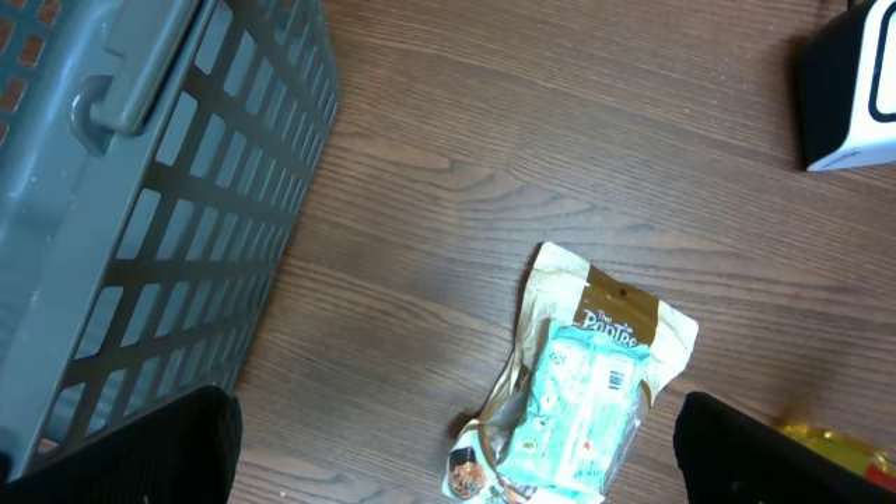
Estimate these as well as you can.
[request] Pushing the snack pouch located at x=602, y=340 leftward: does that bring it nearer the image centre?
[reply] Yes.
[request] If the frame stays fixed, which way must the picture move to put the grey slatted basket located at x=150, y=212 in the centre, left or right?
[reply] Right.
